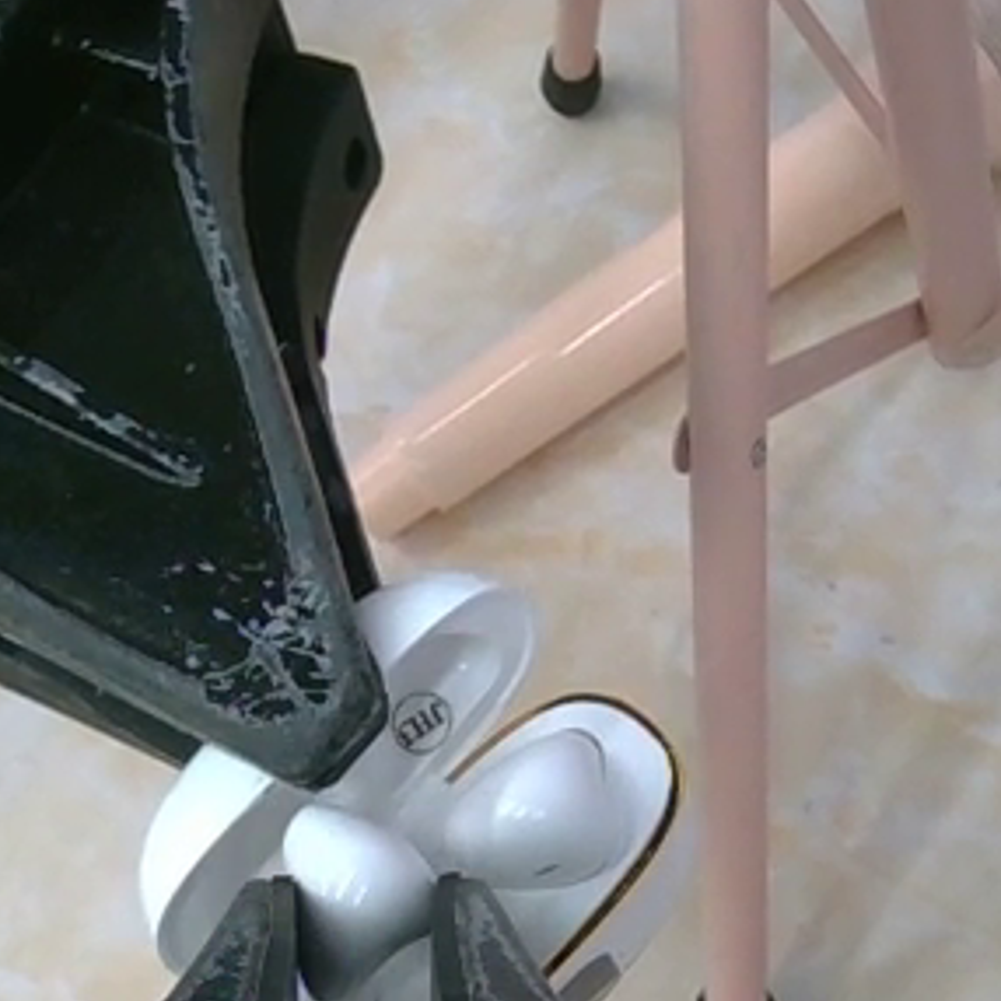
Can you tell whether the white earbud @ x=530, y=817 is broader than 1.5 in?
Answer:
nope
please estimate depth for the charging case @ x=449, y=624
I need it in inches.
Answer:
around 6.1 in
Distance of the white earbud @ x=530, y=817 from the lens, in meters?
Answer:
around 0.155 m
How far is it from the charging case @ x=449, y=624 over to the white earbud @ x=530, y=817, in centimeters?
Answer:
around 2.1 cm
